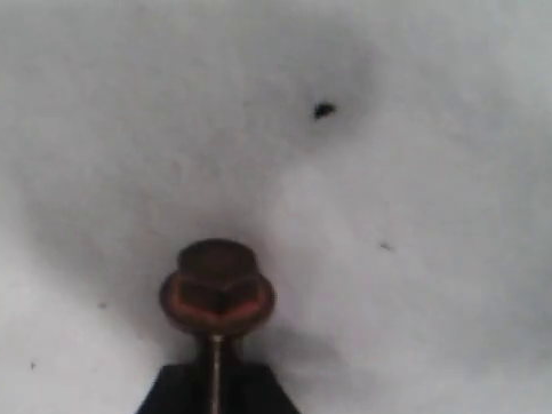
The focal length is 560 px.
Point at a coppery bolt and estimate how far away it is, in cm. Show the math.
Position in the image: (218, 294)
Edge pixels: (217, 239), (217, 334)
Size in the image = 334 - 239 = 95 px
Physical size: about 1.8 cm
Depth = focal length * physical size / size in the image = 560 * 1.8 / 95 = 10.6 cm
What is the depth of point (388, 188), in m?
0.097
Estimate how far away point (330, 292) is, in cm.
10.8
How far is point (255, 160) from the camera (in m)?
0.101
